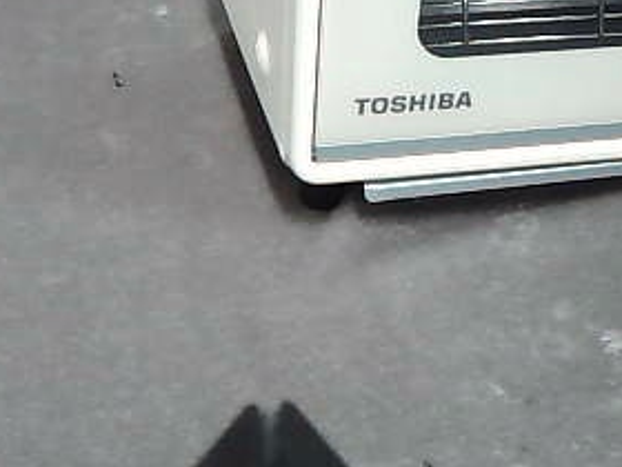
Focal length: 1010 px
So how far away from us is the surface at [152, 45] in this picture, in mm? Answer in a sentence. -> Along the camera's viewing axis, the surface at [152, 45] is 501 mm out.
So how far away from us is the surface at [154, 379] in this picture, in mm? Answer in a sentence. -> Along the camera's viewing axis, the surface at [154, 379] is 308 mm out.
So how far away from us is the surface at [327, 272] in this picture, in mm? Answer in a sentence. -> Along the camera's viewing axis, the surface at [327, 272] is 354 mm out.
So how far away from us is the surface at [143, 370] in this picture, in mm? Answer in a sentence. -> Along the camera's viewing axis, the surface at [143, 370] is 310 mm out.
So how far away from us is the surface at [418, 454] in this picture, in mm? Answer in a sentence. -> Along the camera's viewing axis, the surface at [418, 454] is 288 mm out.
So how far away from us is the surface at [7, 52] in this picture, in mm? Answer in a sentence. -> Along the camera's viewing axis, the surface at [7, 52] is 487 mm out.
